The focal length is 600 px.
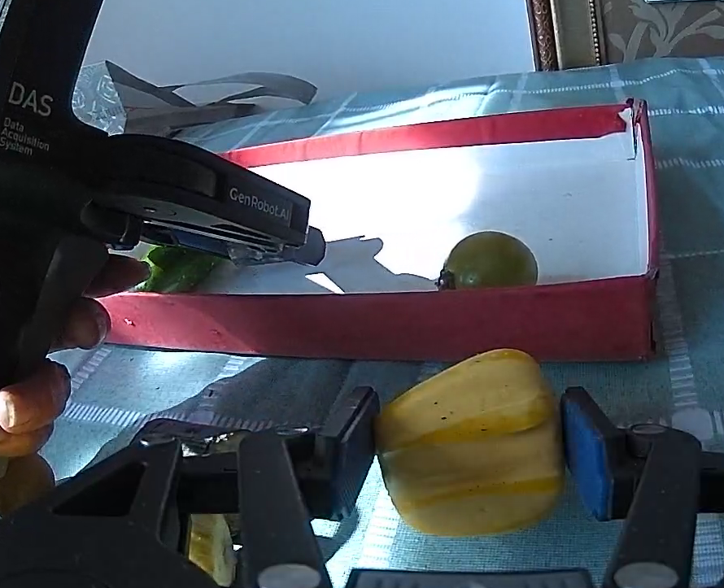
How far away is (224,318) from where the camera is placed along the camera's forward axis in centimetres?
24.9

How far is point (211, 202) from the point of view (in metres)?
0.183

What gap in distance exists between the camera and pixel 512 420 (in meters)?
0.124

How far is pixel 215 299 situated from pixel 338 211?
5.37 inches

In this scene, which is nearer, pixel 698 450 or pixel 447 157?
pixel 698 450

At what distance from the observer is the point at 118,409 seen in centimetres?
25.4

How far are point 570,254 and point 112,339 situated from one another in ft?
0.747

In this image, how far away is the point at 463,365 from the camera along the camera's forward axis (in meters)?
0.138

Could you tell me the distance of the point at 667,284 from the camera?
0.228m

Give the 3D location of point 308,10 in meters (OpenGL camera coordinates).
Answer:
(-0.080, 0.364, -0.730)

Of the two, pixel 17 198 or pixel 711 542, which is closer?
pixel 711 542

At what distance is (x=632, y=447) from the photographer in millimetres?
92

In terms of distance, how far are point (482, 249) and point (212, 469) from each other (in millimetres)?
154

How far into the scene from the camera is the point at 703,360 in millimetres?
186

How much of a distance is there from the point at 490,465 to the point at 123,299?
0.659 ft

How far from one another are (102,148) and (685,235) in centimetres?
24.4

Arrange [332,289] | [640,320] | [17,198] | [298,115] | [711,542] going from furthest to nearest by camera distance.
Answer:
[298,115] > [332,289] > [640,320] > [17,198] > [711,542]

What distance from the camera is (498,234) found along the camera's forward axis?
22.7 cm

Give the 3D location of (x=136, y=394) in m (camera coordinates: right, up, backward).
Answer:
(-0.103, -0.045, -0.261)

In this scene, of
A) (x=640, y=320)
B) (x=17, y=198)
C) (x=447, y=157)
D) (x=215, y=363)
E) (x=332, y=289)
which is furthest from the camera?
(x=447, y=157)

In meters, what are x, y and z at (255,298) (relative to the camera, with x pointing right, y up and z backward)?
(-0.041, -0.002, -0.234)

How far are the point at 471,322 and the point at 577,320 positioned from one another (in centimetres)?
3.6

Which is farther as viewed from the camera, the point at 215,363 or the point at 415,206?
the point at 415,206
